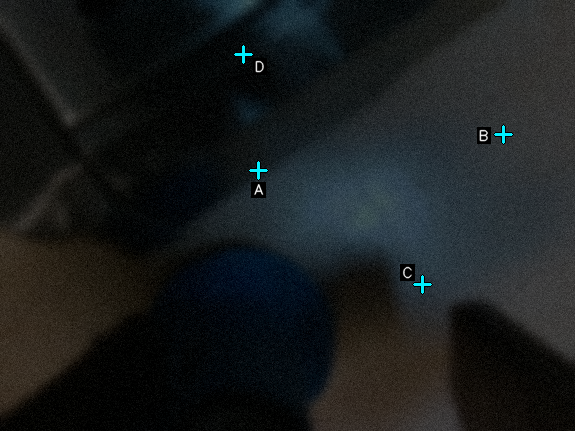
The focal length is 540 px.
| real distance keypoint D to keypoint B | 9.3 cm. |
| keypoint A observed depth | 12.7 cm. |
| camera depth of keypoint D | 9.2 cm. |
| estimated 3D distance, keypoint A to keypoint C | 6.2 cm. |
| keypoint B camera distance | 15.5 cm. |
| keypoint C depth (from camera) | 15.8 cm. |
